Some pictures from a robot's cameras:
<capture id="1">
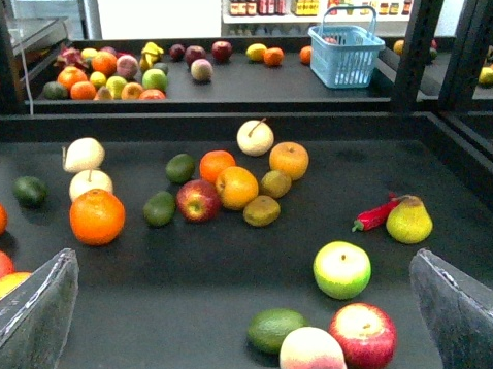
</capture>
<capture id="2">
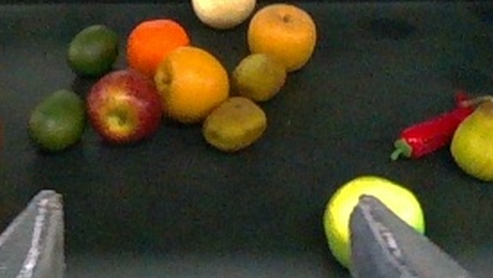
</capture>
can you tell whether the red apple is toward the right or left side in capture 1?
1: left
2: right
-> 2
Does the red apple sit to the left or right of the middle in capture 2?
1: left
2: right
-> 1
